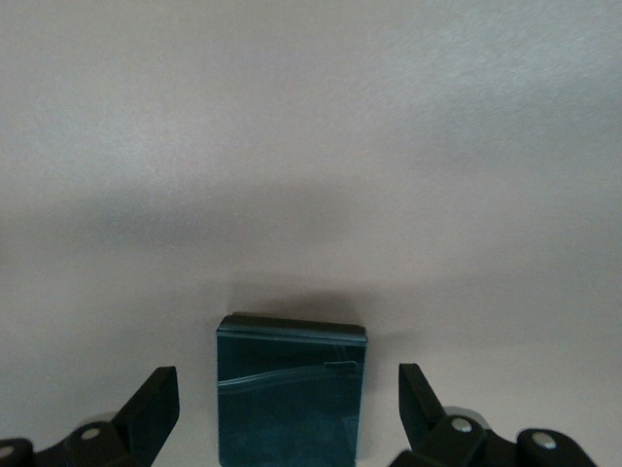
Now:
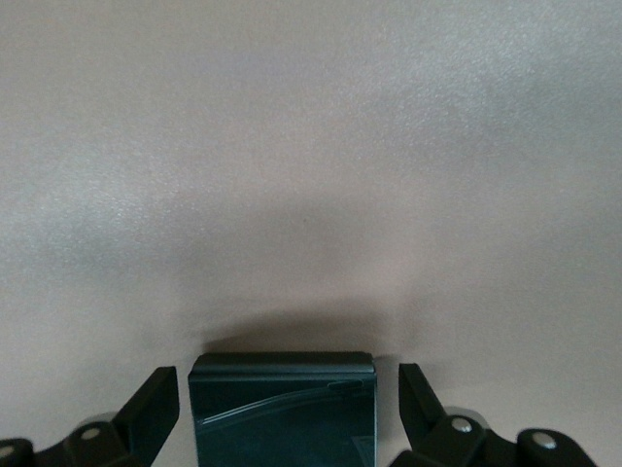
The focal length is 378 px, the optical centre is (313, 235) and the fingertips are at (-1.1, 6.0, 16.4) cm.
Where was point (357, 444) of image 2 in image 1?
[346, 424]
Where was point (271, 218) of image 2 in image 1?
[292, 207]
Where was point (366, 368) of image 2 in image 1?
[360, 338]
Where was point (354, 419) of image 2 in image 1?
[345, 399]
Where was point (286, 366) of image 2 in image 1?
[296, 331]
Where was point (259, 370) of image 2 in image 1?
[274, 334]
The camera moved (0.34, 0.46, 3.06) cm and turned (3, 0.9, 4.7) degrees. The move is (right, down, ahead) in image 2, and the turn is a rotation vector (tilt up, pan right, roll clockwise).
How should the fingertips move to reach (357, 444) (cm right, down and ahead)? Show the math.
Same point in image 1: (346, 424)
Lens distortion: small
Without the rotation = (346, 424) rotated by (-3, -0.9, -4.7) degrees = (357, 446)
Shift in y = 446 − 444 = 2 px, too small to triangulate
Estimated depth ≈ 14.7 cm
Right of the camera = (x − centre x) × depth ÷ focal length = (357 − 313) × 14.7 ÷ 378 = 1.7 cm
Down from the camera = (y − centre y) × depth ÷ focal length = (444 − 235) × 14.7 ÷ 378 = 8.1 cm
From the fingertips = (right, down, depth) − fingertips = (1.7, 8.1, 14.7) − (-1.1, 6.0, 16.4) = (2.8, 2.1, -1.7) cm
Between the fingers? no
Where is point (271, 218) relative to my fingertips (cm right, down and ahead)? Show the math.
Same point in image 1: (292, 207)
Lens distortion: small
Without the rotation = (292, 207) rotated by (-3, -0.9, -4.7) degrees = (285, 229)
Shift in x = 285 − 271 = 14 px
Pixels from centre = 285 − 313 = -28 px
Depth = (focal length × move right − pixels from centre × move ahead) ÷ shift = (378 × 0.34 − (-28) × 3.06) ÷ 14 = (128.52 − (-85.68)) ÷ 14 = 214.2 ÷ 14 = 15.3 cm
Right of the camera = (x − centre x) × depth ÷ focal length = (271 − 313) × 15.3 ÷ 378 = -1.7 cm
Down from the camera = (y − centre y) × depth ÷ focal length = (218 − 235) × 15.3 ÷ 378 = -0.7 cm
From the fingertips = (right, down, depth) − fingertips = (-1.7, -0.7, 15.3) − (-1.1, 6.0, 16.4) = (-0.6, -6.7, -1.1) cm
Between the fingers? no
